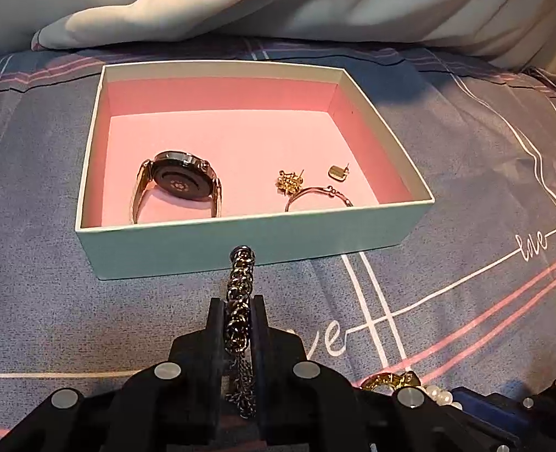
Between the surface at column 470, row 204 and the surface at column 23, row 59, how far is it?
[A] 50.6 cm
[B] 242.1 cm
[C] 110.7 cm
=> [A] 50.6 cm
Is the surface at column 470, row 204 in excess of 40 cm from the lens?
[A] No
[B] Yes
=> [A] No
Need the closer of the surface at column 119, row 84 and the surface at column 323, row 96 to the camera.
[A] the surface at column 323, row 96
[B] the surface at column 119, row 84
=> [B] the surface at column 119, row 84
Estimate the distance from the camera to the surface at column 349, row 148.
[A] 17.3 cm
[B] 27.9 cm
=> [B] 27.9 cm
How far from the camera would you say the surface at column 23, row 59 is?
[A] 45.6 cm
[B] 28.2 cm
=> [B] 28.2 cm
